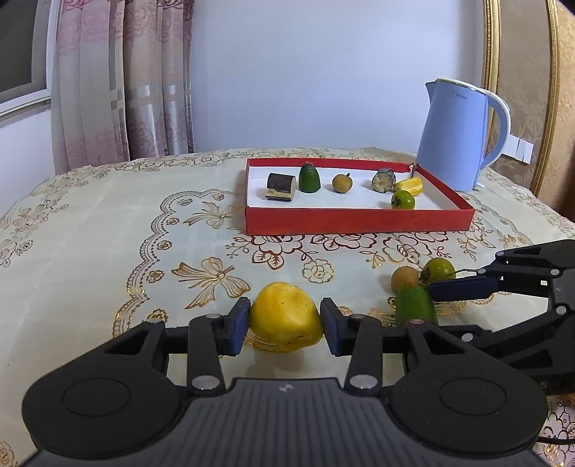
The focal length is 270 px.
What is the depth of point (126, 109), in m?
0.69
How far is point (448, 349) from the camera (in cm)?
7.2
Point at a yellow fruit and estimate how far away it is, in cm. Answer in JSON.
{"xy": [284, 317], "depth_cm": 13.1}
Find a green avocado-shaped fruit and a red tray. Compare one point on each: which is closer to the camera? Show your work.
Green avocado-shaped fruit: pixel (308, 180), depth ≈ 38.2 cm
Red tray: pixel (262, 221), depth ≈ 28.2 cm
Depths: 28.2 < 38.2
Closer: red tray
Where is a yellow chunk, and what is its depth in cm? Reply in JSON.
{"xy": [414, 185], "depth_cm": 40.0}
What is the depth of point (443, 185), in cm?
38.4
